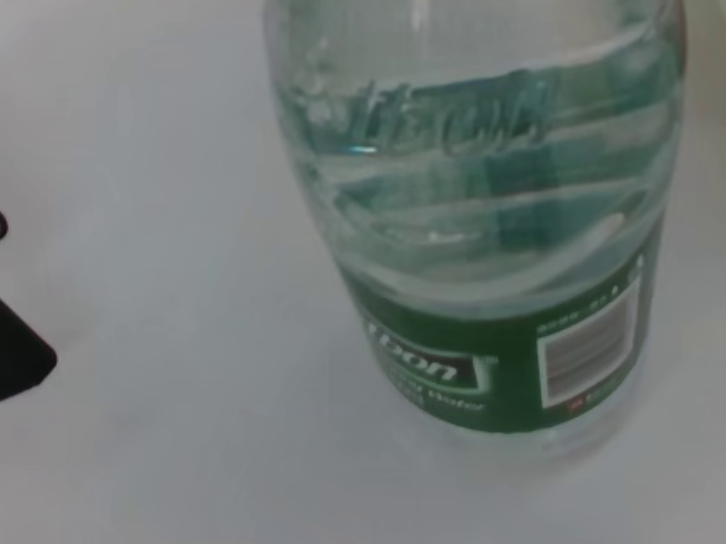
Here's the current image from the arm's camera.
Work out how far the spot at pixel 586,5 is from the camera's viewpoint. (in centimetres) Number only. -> 12.0
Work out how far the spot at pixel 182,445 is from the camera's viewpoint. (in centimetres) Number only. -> 24.2
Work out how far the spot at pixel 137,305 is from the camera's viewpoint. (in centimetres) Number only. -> 26.3
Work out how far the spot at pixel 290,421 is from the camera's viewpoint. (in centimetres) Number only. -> 24.0
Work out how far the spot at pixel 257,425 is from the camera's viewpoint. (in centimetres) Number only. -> 24.1
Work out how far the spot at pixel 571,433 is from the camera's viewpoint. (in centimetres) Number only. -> 22.6
